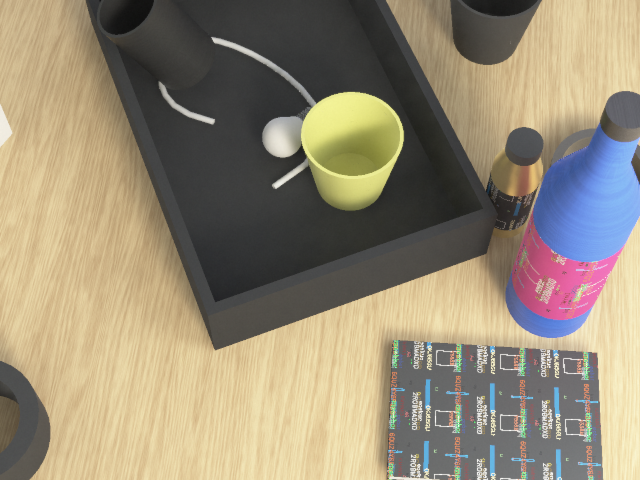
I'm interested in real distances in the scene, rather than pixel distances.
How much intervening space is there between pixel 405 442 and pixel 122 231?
323mm

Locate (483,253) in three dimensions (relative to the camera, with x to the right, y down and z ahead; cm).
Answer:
(14.8, 1.2, 106.5)

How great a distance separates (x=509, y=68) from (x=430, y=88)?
0.453ft

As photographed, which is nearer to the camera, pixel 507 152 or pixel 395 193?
pixel 507 152

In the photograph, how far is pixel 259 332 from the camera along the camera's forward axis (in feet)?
3.37

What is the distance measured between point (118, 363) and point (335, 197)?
0.24m

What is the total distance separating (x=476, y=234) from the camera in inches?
40.22

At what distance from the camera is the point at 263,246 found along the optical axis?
1.07 metres

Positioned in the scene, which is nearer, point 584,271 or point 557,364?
point 584,271

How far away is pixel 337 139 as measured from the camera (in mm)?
1090

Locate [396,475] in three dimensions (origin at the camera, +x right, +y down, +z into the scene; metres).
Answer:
(0.062, 0.192, 0.959)

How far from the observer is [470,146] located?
1.12 metres

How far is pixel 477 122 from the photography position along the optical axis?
113.3cm

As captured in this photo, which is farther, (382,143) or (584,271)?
(382,143)

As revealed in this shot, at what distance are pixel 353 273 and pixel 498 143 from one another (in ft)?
0.74

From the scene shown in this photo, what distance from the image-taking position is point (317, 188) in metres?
1.09

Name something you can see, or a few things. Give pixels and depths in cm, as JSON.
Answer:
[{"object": "bulb", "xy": [284, 134], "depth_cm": 108.0}]

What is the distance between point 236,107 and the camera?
1136 millimetres
